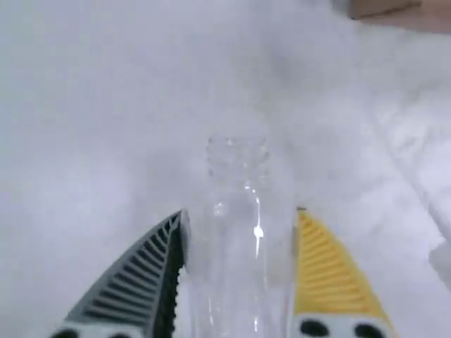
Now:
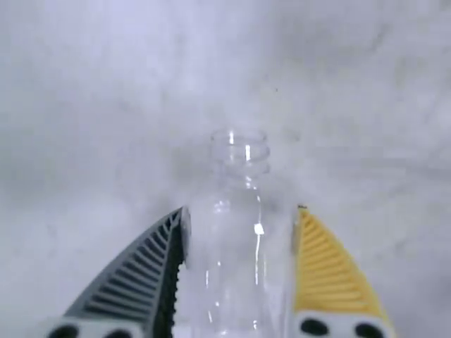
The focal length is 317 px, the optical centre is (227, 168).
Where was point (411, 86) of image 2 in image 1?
[382, 107]
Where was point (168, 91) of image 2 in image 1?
[193, 109]
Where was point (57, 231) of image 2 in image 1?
[99, 218]
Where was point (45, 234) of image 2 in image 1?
[89, 221]
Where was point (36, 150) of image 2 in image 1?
[87, 153]
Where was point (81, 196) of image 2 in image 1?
[121, 190]
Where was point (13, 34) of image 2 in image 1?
[74, 63]
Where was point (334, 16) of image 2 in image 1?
[322, 54]
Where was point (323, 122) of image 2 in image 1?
[314, 134]
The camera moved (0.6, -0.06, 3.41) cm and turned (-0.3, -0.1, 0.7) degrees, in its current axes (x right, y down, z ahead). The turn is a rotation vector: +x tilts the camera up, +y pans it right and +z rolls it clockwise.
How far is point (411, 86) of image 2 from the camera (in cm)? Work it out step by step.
In image 1: (382, 107)
Lens distortion: small
With the camera's turn undone = (382, 107) rotated by (0.3, 0.1, -0.7) degrees = (382, 103)
Parallax in x = 382 - 411 = -29 px
Pixels from centre = 382 - 227 = 155 px
Depth = (focal length × move right - pixels from centre × move ahead) / parallax = (317 × 0.6 - 155 × 3.41) / (-29) = (190.2 - 528.55) / (-29) = -338.35 / (-29) = 11.7 cm
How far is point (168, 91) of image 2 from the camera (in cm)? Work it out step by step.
In image 1: (193, 109)
Lens distortion: small
With the camera's turn undone = (193, 109) rotated by (0.3, 0.1, -0.7) degrees = (193, 108)
Parallax in x = 193 - 168 = 25 px
Pixels from centre = 193 - 227 = -34 px
Depth = (focal length × move right - pixels from centre × move ahead) / parallax = (317 × 0.6 - (-34) × 3.41) / 25 = (190.2 - (-115.94)) / 25 = 306.14 / 25 = 12.2 cm
